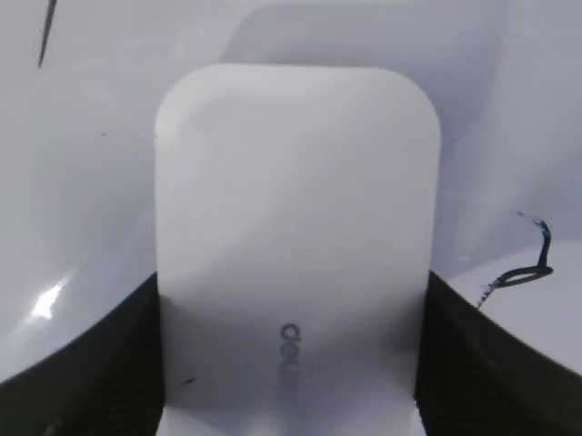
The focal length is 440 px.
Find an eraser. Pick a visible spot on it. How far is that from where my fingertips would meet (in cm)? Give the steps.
Where the fingertips would meet: pixel (288, 294), depth ≈ 12.1 cm
Eraser: pixel (296, 236), depth ≈ 9.7 cm
Ahead = object depth - fingertip depth = 9.7 - 12.1 = -2.4 cm
Right of the fingertips ≈ 0.2 cm
Down from the fingertips ≈ -1.8 cm
Total distance = √(ahead² + right² + down²) = √((-2.4)² + 0.2² + (-1.8)²) = 3.0 cm
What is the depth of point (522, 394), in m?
0.065
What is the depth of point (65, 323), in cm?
15.2
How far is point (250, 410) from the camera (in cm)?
10.6
